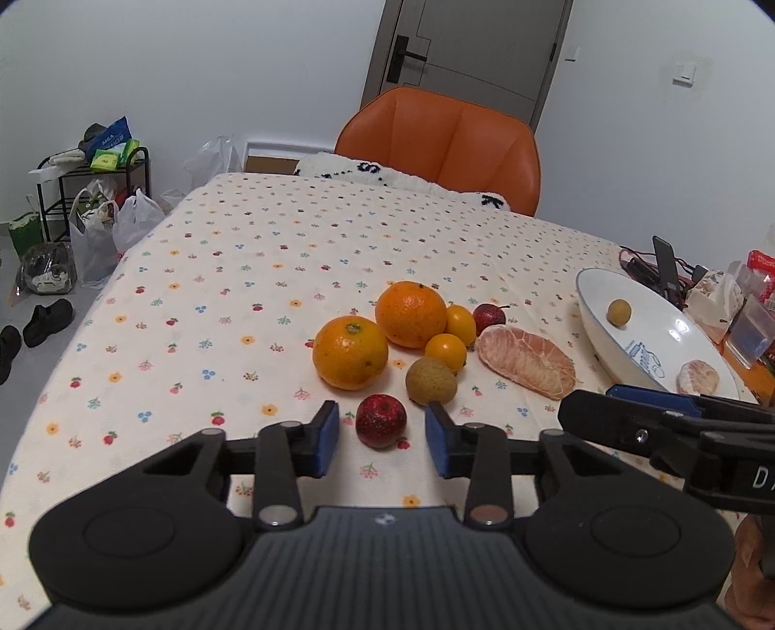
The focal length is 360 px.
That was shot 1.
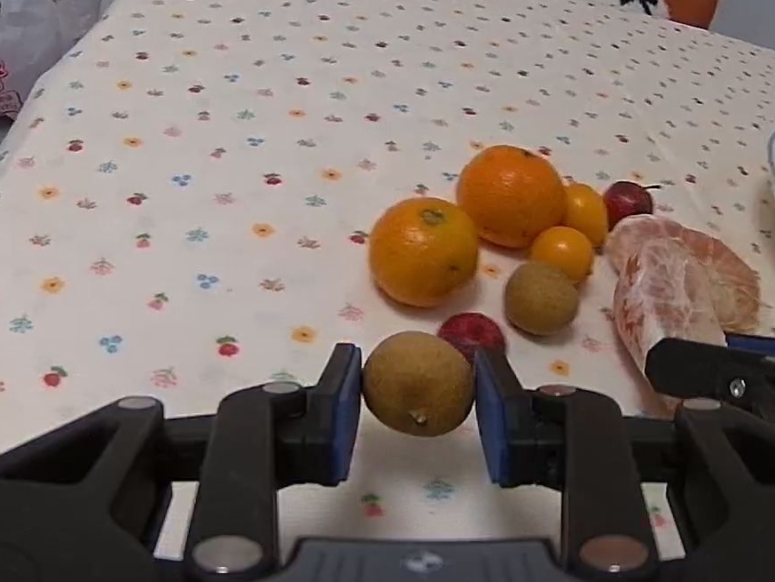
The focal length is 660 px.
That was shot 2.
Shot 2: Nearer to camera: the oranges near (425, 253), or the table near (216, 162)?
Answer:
Looks like the oranges.
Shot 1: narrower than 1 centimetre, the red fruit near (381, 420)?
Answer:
no
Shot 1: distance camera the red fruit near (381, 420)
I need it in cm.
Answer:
The red fruit near (381, 420) sits about 15.6 centimetres away.
